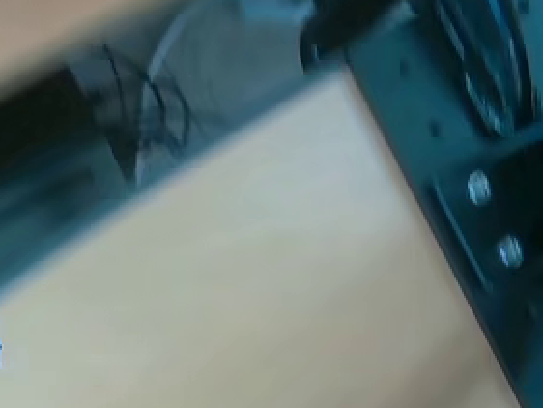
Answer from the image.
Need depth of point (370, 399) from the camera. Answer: The camera is 331 millimetres from point (370, 399).
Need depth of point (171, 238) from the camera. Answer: The camera is 328 millimetres from point (171, 238).
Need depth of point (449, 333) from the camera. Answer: The camera is 339 millimetres from point (449, 333).
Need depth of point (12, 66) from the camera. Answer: The camera is 341 millimetres from point (12, 66).
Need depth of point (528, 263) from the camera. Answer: The camera is 328 millimetres from point (528, 263).
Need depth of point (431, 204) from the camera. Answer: The camera is 338 millimetres from point (431, 204).
